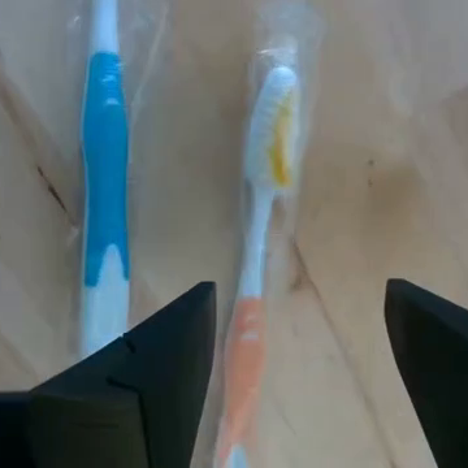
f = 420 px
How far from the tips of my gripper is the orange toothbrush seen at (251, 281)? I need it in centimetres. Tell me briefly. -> 2.8 centimeters away.
